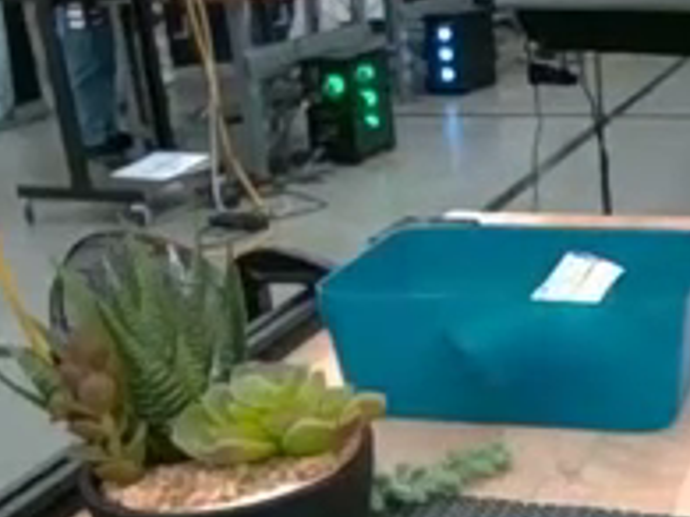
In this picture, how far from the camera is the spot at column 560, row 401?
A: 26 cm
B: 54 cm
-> B
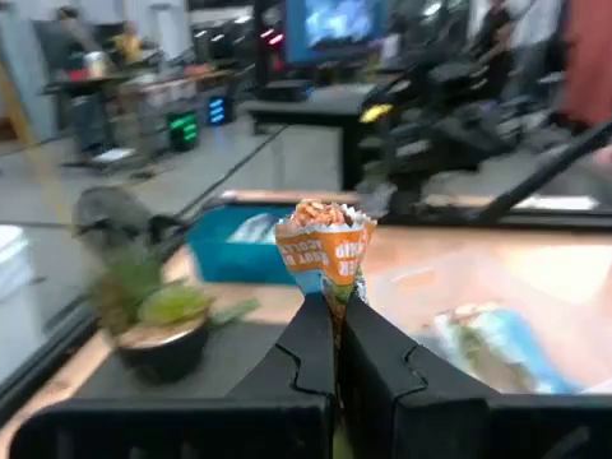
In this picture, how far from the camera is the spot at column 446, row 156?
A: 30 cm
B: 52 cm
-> B
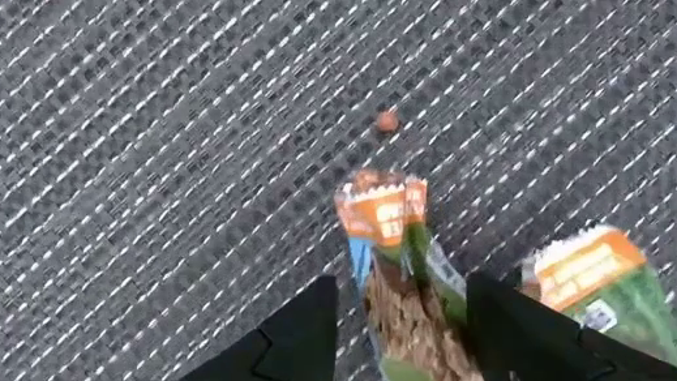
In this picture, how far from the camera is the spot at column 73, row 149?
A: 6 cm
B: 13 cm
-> B
